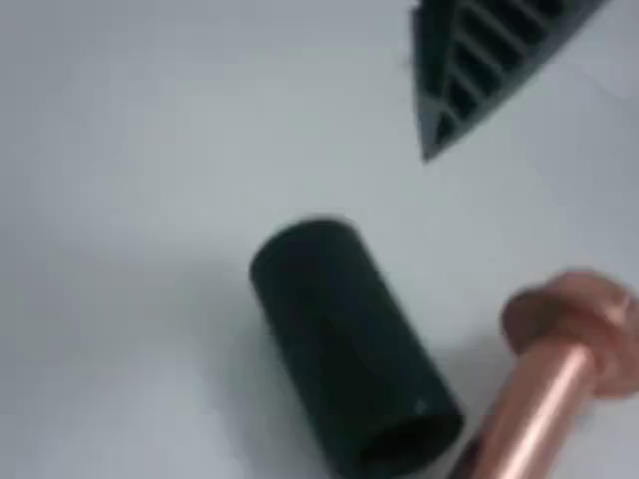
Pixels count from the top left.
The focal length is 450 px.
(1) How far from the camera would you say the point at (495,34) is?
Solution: 6.2 cm
